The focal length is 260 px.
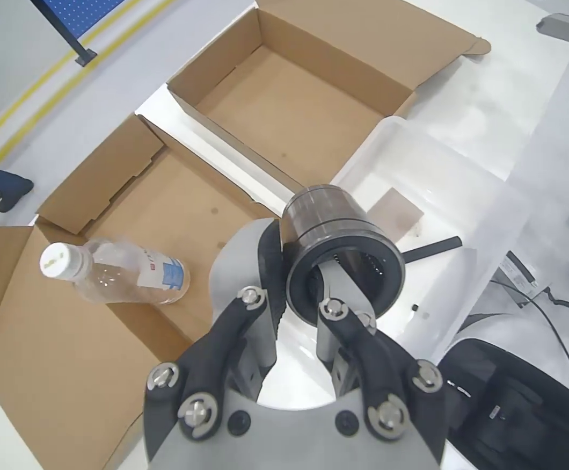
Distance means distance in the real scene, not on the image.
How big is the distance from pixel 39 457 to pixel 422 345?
0.544 m

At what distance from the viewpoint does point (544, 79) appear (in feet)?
1.360

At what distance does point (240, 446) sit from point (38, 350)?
0.460 metres

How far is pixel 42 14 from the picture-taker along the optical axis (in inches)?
57.99

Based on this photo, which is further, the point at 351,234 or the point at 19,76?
the point at 19,76

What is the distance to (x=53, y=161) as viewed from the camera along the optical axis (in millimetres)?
1507

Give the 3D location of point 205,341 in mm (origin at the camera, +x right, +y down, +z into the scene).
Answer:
(-25, 34, 82)

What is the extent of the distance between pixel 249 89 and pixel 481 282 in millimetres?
461

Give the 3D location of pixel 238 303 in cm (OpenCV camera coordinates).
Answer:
(-1.7, 2.5, 9.5)

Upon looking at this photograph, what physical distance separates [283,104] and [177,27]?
1884mm

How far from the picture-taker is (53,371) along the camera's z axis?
333 millimetres

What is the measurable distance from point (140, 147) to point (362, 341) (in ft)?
1.491

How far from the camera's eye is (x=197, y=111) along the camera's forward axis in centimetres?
38.5

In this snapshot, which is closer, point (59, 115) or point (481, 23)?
point (481, 23)

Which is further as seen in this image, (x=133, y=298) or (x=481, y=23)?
(x=481, y=23)

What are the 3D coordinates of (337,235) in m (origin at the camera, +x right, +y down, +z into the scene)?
(0.023, 0.000, 0.111)

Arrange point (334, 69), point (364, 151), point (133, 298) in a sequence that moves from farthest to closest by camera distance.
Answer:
point (334, 69) → point (364, 151) → point (133, 298)

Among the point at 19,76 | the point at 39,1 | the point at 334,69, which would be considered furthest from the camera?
the point at 19,76

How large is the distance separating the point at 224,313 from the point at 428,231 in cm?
35.6

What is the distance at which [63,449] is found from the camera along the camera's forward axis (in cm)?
31.7

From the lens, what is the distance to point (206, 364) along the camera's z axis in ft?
0.243

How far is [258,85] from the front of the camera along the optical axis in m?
0.465

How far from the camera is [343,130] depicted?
0.422 metres
